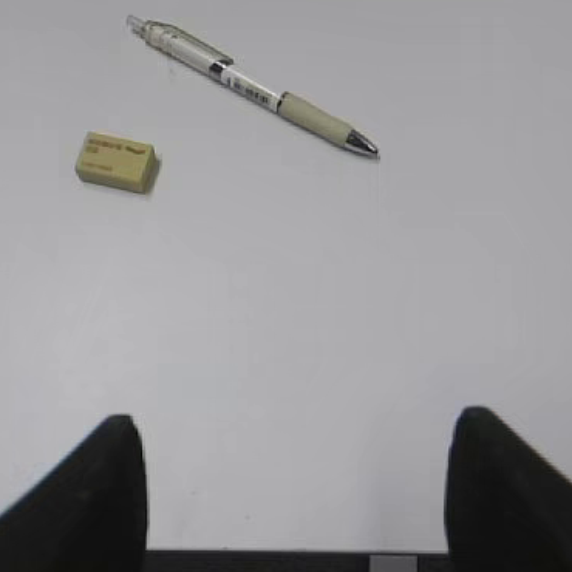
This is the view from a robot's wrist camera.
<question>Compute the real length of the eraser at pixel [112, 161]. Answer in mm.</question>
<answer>approximately 34 millimetres</answer>
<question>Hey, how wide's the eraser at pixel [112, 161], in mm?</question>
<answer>approximately 23 millimetres</answer>
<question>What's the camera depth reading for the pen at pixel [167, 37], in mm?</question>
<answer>approximately 383 millimetres</answer>
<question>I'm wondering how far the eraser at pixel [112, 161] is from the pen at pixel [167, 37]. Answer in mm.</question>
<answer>approximately 77 millimetres</answer>
